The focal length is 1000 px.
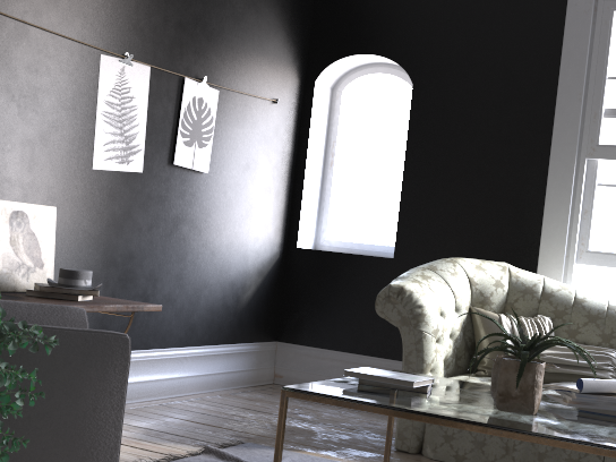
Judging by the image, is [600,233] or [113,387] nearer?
[113,387]

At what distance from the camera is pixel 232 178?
23.5ft

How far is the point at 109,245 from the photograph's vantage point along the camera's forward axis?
6025 mm

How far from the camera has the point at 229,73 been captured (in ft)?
23.0

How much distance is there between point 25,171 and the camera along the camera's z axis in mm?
5370

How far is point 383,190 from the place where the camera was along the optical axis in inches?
313

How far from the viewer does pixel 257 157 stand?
7429 mm

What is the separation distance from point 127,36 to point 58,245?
4.34ft

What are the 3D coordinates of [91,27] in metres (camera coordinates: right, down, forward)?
(-1.22, -1.14, 5.73)

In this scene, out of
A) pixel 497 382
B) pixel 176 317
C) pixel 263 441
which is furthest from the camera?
pixel 176 317

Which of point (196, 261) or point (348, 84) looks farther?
point (348, 84)

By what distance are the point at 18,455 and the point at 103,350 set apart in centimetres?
35

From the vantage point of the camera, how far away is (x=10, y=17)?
519cm

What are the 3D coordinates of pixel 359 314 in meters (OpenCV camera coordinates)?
(0.39, 0.63, 7.60)

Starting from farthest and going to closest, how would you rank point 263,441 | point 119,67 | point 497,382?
point 119,67 → point 263,441 → point 497,382

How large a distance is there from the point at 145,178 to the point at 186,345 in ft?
4.10

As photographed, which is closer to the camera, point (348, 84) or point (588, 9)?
point (588, 9)

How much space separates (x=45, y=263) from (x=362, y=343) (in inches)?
122

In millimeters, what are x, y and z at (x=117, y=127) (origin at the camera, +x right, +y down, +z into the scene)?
(-1127, -611, 5998)

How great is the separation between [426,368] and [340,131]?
9.95 ft

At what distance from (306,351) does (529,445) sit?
277 centimetres

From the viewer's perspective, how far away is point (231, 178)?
7.14 metres

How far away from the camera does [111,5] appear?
19.2 ft
